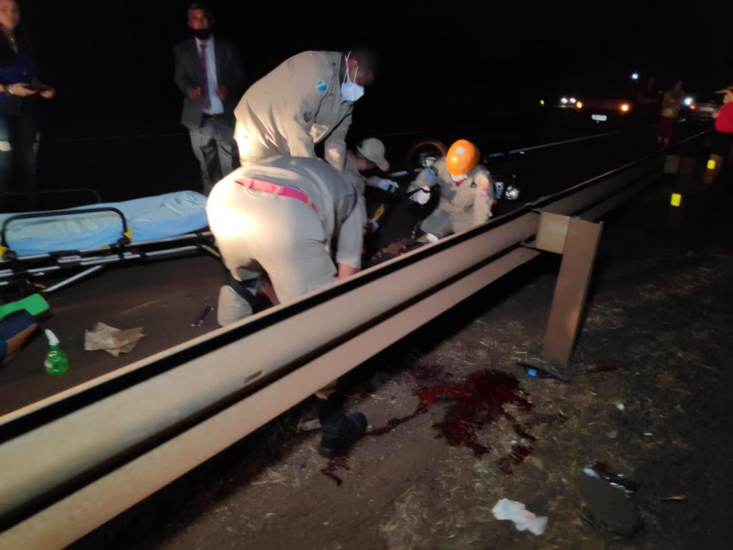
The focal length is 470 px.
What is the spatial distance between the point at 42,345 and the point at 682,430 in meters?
4.44

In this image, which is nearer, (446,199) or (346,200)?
(346,200)

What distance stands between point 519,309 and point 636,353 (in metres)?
1.04

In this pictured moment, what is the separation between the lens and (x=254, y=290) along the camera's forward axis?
10.4ft

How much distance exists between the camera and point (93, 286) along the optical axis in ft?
14.5

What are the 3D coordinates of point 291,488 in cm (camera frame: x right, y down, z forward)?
(-39, 111, 246)

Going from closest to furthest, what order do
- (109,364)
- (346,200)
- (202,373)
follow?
(202,373) < (346,200) < (109,364)

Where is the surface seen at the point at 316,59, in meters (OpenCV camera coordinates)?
(-0.41, -1.79, 3.92)

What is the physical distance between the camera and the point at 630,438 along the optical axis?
2.89 metres

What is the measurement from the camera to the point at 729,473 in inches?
104

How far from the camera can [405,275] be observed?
196 cm

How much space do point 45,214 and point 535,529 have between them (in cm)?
431

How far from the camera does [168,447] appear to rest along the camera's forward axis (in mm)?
1216

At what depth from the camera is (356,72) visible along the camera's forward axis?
13.1 feet

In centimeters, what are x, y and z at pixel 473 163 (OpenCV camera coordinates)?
(122, -127, 538)

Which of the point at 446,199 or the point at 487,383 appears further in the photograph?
the point at 446,199

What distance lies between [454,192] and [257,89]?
2694 millimetres

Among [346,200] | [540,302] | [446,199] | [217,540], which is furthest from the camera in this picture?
[446,199]

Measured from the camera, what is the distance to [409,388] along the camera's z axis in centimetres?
326

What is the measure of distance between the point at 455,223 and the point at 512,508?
12.9 ft

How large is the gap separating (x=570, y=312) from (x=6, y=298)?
463cm

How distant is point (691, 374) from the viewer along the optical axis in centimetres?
354

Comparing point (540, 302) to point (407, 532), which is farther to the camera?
point (540, 302)
